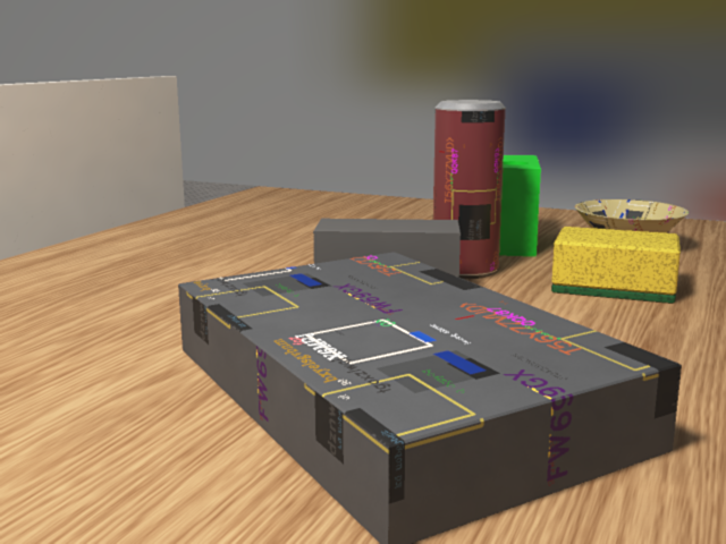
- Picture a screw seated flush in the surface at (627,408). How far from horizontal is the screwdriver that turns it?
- 0 degrees.
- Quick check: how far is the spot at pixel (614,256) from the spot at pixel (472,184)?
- 11.5cm.
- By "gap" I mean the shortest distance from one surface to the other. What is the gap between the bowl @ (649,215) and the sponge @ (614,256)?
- 6.0cm.
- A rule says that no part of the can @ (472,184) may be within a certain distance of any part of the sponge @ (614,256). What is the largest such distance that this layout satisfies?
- 4.6cm.
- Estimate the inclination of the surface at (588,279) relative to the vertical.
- 1 degree.
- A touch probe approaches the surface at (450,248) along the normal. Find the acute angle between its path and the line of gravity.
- 90 degrees.
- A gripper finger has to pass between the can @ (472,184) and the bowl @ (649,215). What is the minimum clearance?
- 9.9cm.
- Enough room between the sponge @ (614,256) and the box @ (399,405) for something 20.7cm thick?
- Nope.
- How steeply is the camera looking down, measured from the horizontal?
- 15 degrees.
